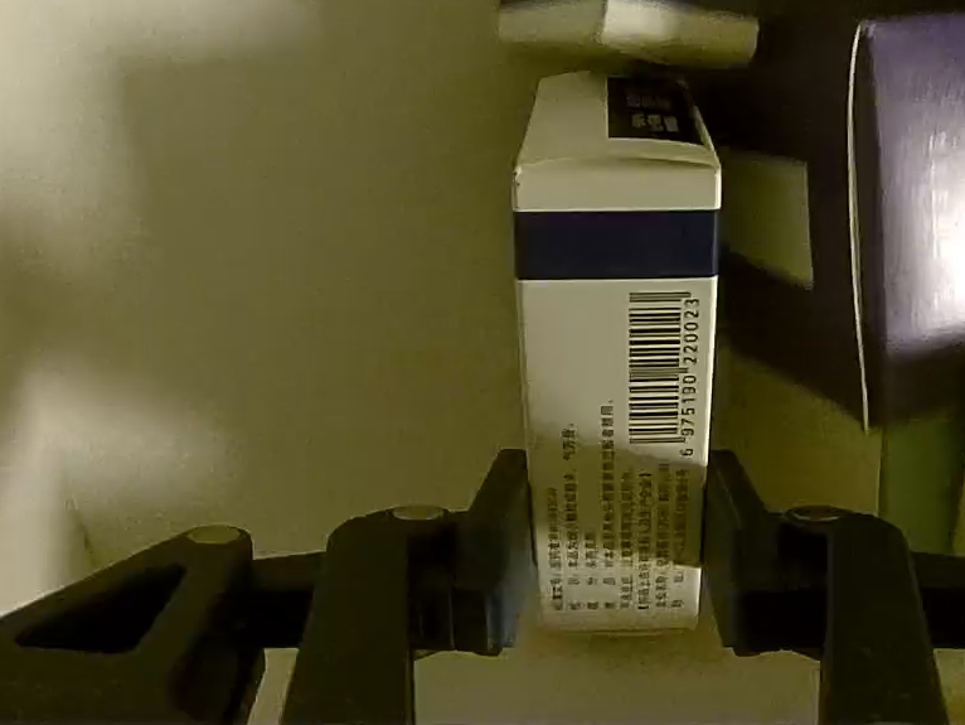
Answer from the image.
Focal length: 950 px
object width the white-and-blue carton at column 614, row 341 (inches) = 1
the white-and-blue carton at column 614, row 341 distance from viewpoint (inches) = 5
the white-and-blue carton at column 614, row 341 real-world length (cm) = 9
